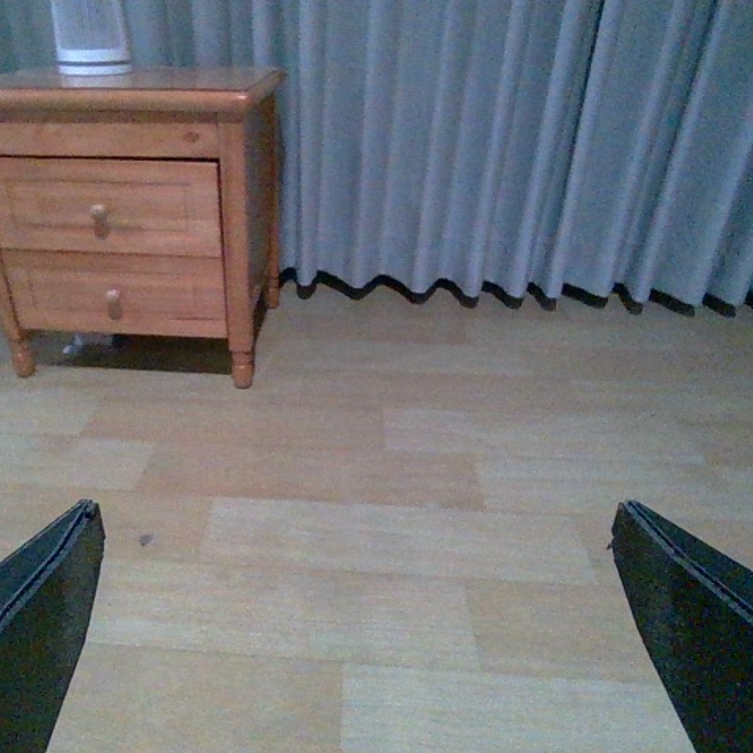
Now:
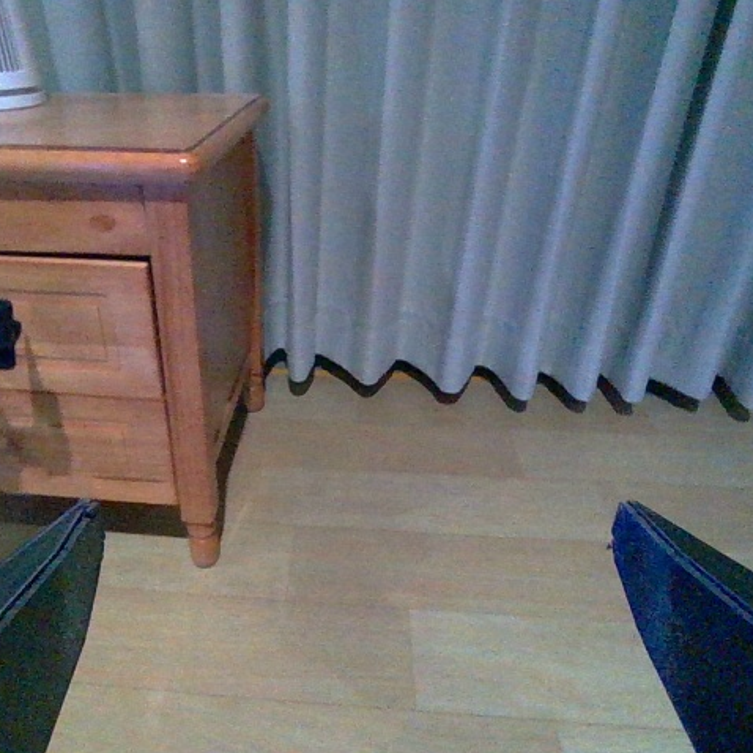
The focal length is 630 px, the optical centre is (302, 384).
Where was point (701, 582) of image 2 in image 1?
on the gripper
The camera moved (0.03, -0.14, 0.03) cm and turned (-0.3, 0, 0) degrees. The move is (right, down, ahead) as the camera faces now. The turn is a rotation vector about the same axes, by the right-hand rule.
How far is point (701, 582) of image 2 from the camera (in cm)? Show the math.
In image 1: it moves with the camera, so can't triangulate
Depth ≈ 8.1 cm
